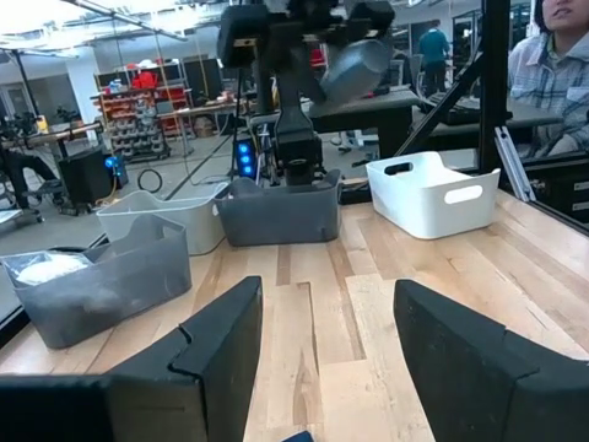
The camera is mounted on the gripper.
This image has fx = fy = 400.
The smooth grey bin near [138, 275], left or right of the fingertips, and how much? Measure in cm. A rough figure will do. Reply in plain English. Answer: The off-center distance of the smooth grey bin near [138, 275] from the gripper centerline is 17 cm to the left.
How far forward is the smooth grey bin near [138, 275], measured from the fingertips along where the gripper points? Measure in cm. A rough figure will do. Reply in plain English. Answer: Looking down the gripper's axis, the fingertips are behind the smooth grey bin near [138, 275] by 26 cm.
